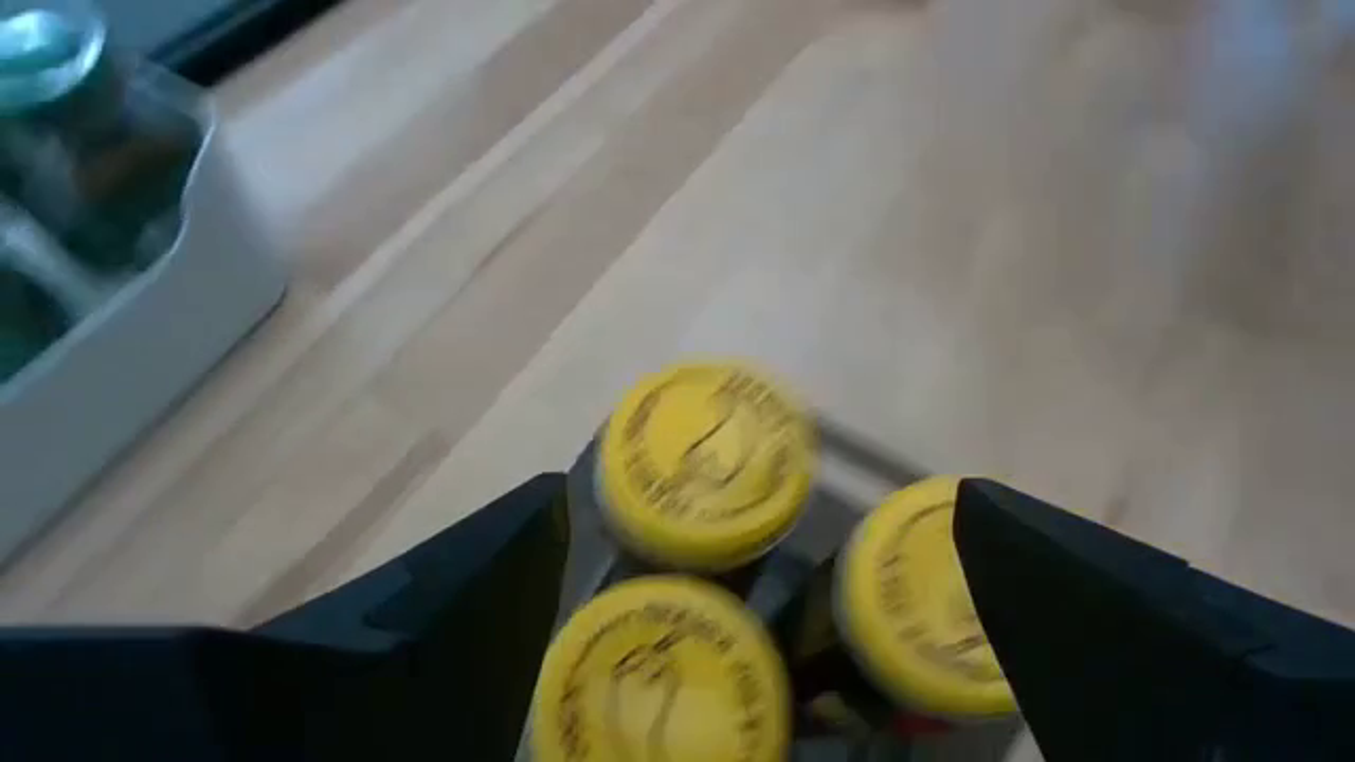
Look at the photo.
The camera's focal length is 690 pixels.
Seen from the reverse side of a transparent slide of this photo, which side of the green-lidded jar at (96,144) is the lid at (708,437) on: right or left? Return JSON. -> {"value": "left"}
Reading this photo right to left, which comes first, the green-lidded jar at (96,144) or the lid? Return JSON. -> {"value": "the lid"}
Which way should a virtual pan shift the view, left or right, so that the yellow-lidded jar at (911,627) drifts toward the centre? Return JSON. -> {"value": "right"}
